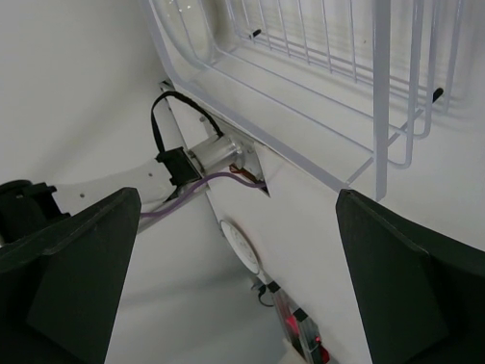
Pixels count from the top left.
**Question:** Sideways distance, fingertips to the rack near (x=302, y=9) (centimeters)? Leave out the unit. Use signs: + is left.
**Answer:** -7

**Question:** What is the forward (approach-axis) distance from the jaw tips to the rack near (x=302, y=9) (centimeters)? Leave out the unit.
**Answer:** 26

